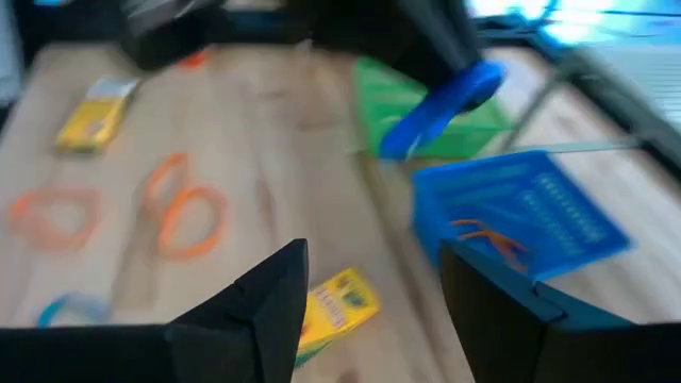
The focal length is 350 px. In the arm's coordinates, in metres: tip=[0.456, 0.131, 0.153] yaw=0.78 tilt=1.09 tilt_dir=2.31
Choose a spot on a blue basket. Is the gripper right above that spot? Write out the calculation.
Blue basket: at (512, 190)
Going straight down, the gripper lands at: (341, 379)
Offset right in the image ≈ 0.172 m
Offset up in the image ≈ 0.178 m
Image right, in the arm's axes = (cos(yaw), sin(yaw)) = (cos(0.78), sin(0.78)) = (0.711, 0.703)
Image up, in the arm's axes = (-sin(yaw), cos(yaw)) = (-0.703, 0.711)
Move = offset right * image right + offset up * image up = 0.172 * (0.711, 0.703) + 0.178 * (-0.703, 0.711) = (-0.003, 0.247) m
New position = tip + move = (0.456, 0.131) + (-0.003, 0.247) = (0.453, 0.378) m
Length of the move = sqrt((-0.003)^2 + 0.247^2) = 0.247 m
Lined up (within 0.02 m)? 0.247 >= 0.02, so no
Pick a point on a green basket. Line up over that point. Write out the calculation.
Green basket: at (391, 94)
Going straight down, the gripper lands at: (341, 379)
Offset right in the image ≈ 0.053 m
Offset up in the image ≈ 0.314 m
Image right, in the arm's axes = (cos(yaw), sin(yaw)) = (cos(0.78), sin(0.78)) = (0.711, 0.703)
Image up, in the arm's axes = (-sin(yaw), cos(yaw)) = (-0.703, 0.711)
Move = offset right * image right + offset up * image up = 0.053 * (0.711, 0.703) + 0.314 * (-0.703, 0.711) = (-0.183, 0.261) m
New position = tip + move = (0.456, 0.131) + (-0.183, 0.261) = (0.273, 0.392) m
Length of the move = sqrt((-0.183)^2 + 0.261^2) = 0.319 m
Lined up before moving (within 0.02 m)? 0.319 >= 0.02, so no
